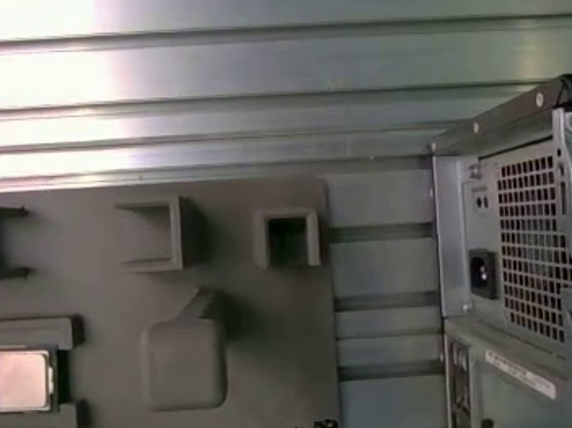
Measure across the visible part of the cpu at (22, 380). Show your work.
Physical size ≈ 3.4 cm
Endpoints: (22, 349), (22, 412)
Size in the image = 412 − 349 = 63 px
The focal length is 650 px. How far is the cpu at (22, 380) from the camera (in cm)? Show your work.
Distance from the camera = focal length × physical size / size in the image = 650 × 3.4 / 63 = 35.1 cm
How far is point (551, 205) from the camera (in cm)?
25.1
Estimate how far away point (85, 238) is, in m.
0.364
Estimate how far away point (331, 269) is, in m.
0.372
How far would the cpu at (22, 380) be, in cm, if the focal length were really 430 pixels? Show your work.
Distance from the camera = focal length × physical size / size in the image = 430 × 3.4 / 63 = 23.2 cm
